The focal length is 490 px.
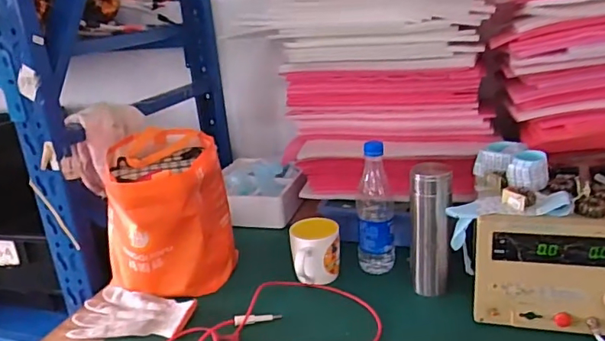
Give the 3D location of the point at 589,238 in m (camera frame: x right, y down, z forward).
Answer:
(0.350, 0.083, 0.602)

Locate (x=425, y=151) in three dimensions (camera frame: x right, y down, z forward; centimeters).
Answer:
(24.5, -3.9, 98.4)

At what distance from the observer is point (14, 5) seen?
2.414 ft

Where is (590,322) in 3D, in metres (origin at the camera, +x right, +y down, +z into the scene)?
(0.378, 0.199, 0.646)

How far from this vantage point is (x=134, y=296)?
2.678 ft

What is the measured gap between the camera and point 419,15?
2.973ft

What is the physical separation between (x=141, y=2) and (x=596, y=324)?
44.87 inches

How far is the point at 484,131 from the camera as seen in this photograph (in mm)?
938

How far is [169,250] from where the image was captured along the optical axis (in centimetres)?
78.6

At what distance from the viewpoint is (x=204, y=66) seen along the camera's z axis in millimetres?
1308

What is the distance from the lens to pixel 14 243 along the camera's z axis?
97.4 cm

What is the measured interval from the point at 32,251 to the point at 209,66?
0.613 m

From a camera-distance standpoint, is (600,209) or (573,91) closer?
(600,209)

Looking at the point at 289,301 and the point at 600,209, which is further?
the point at 289,301

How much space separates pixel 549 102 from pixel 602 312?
35.1 cm

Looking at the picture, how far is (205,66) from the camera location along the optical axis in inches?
51.43

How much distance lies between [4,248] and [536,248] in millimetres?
971

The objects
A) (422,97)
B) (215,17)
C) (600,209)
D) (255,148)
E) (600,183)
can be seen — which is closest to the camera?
(600,209)

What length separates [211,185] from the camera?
2.797ft

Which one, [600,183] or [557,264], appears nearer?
[557,264]

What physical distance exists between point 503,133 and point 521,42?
191mm

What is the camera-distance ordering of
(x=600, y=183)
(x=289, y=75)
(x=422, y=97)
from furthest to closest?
(x=289, y=75), (x=422, y=97), (x=600, y=183)
